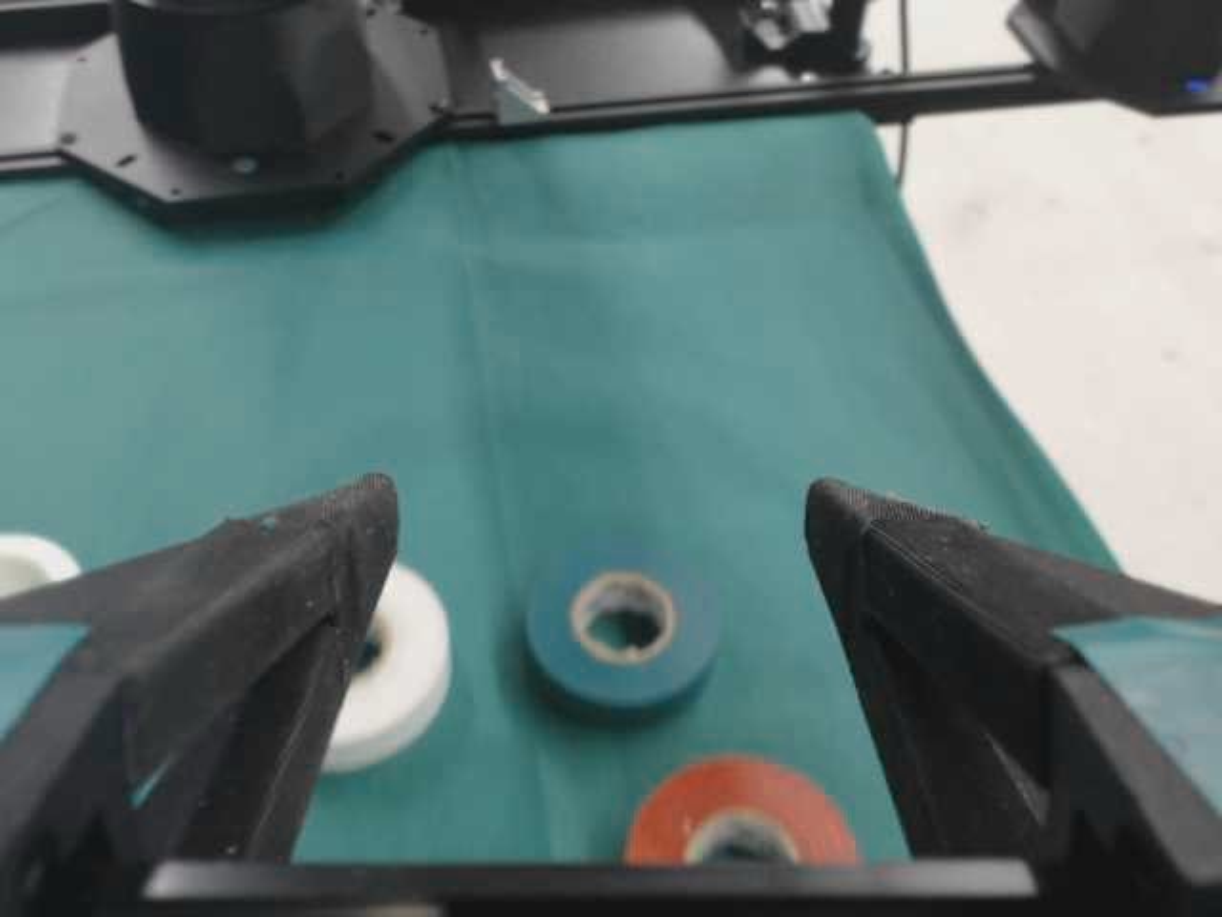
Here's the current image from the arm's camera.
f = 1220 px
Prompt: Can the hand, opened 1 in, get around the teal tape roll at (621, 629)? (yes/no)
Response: No

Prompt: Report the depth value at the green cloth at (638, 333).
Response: 22.8 in

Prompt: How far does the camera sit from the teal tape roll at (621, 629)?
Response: 18.1 in

